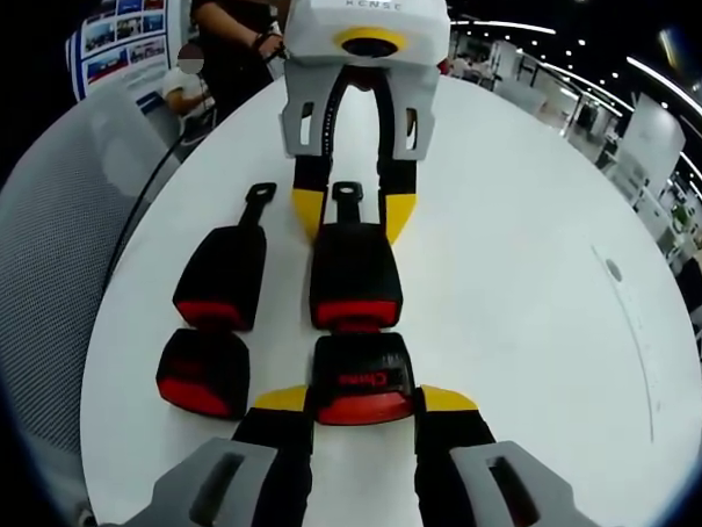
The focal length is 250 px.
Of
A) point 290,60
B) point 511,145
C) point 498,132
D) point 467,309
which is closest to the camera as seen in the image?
point 290,60

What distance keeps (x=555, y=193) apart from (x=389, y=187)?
13.88 inches

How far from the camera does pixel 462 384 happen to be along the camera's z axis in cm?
13.0

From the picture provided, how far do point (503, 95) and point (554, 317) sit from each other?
1682 millimetres

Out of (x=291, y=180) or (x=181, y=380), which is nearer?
(x=181, y=380)

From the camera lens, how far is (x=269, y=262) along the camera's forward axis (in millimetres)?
182

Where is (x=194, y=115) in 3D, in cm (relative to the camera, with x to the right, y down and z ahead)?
(-113.5, -107.2, 127.4)

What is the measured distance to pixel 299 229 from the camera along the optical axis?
8.07 inches

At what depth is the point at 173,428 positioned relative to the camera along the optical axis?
0.099m

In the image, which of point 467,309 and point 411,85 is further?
point 467,309

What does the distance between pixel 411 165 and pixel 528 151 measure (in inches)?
18.49

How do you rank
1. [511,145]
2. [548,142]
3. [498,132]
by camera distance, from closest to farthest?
1. [511,145]
2. [498,132]
3. [548,142]

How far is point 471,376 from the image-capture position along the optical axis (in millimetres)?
133

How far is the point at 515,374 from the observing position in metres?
0.132

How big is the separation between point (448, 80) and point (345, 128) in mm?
1058

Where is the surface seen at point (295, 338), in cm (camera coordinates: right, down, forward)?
(-3.5, 4.7, 14.7)

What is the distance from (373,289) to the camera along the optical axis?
134 mm

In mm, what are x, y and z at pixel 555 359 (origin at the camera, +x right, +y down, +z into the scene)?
(164, 76, 136)

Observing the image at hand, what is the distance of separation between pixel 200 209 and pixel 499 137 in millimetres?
564

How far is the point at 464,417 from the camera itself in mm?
70

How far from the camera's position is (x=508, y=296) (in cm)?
17.2

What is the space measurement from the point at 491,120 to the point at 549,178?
29.0 cm

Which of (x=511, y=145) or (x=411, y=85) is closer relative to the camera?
(x=411, y=85)
